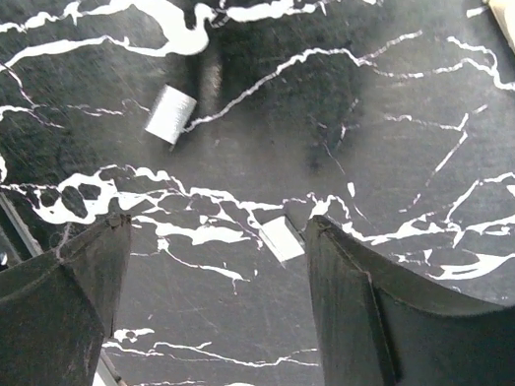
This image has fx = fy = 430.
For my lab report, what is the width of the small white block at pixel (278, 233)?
0.6 inches

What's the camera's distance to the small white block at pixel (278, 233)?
7.1 inches

